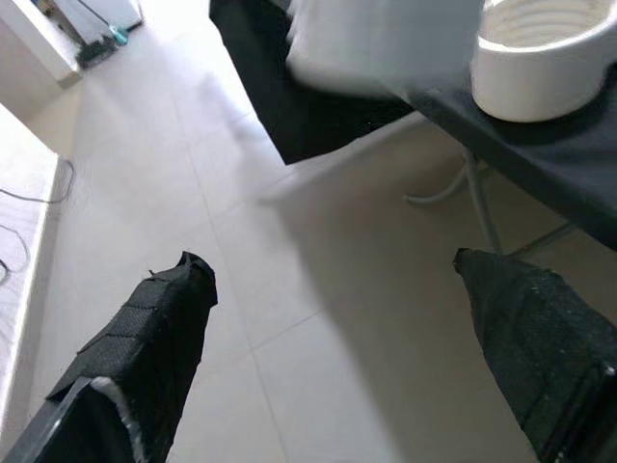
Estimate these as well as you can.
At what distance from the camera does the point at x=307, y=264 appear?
Approximately 1.086 m

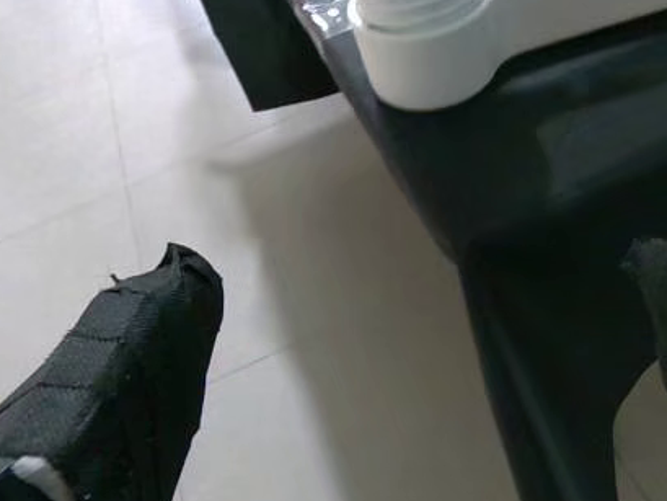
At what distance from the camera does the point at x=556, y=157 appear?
Approximately 0.244 m

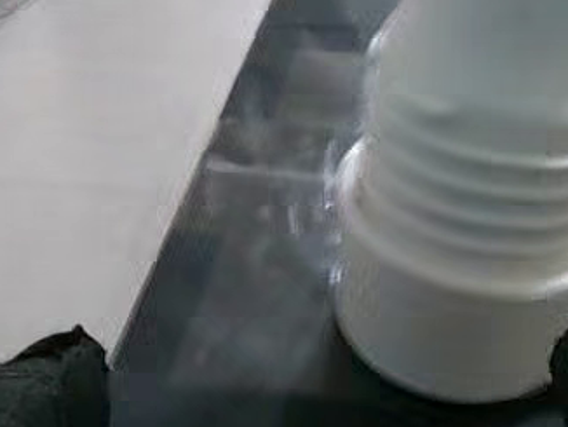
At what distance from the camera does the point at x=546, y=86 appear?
Approximately 0.108 m

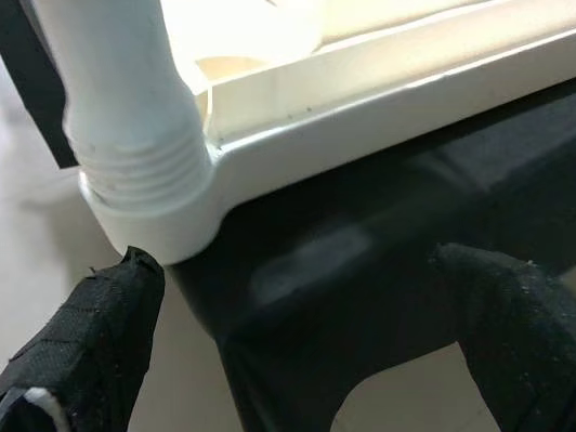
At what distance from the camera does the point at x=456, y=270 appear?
Approximately 0.098 m

